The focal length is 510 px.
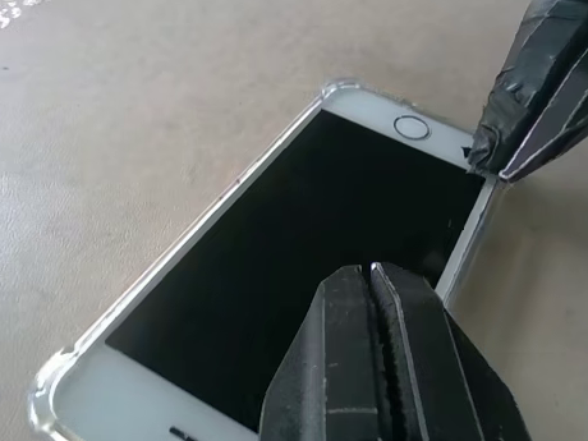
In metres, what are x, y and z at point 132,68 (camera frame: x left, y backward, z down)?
(0.051, -0.166, -0.048)

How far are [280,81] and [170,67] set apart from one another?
36 mm

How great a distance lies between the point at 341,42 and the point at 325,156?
6.6 cm

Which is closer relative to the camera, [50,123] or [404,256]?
[404,256]

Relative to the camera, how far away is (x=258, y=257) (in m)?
0.11

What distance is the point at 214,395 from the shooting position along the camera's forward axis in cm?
9.4

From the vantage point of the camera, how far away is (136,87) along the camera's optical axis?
16.0 centimetres

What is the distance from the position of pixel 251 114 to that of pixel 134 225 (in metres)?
0.05

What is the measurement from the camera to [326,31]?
188mm

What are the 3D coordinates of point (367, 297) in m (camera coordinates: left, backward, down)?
(-0.011, -0.078, 0.012)

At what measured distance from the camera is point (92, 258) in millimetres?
120

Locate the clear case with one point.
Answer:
(50, 394)

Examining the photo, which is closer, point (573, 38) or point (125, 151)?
point (573, 38)

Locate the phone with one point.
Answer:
[297, 252]

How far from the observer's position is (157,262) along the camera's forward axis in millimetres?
114

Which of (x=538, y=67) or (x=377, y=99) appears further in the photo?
(x=377, y=99)

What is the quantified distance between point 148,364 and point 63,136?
0.256 feet

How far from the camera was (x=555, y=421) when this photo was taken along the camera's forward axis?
3.95 inches

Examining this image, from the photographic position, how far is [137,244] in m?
0.12
